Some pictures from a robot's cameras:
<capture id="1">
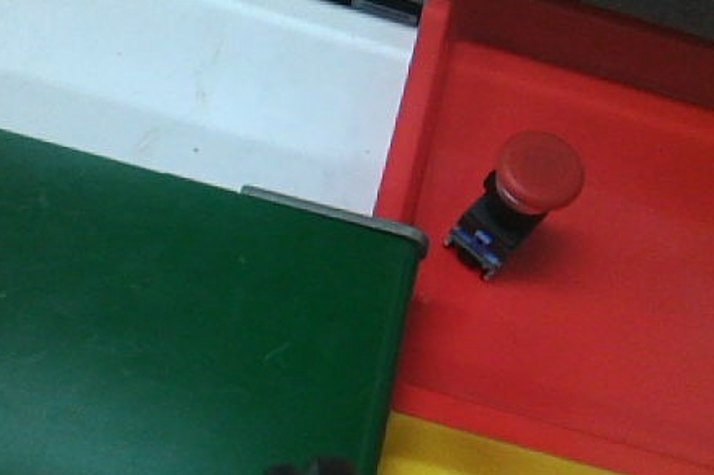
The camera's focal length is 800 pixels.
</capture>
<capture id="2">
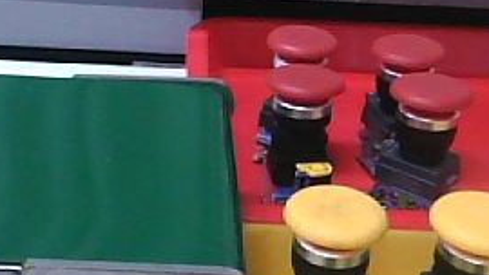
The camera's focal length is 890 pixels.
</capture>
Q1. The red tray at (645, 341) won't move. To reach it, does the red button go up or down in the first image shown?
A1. down

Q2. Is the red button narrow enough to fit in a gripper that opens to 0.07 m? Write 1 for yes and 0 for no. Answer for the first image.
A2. 1

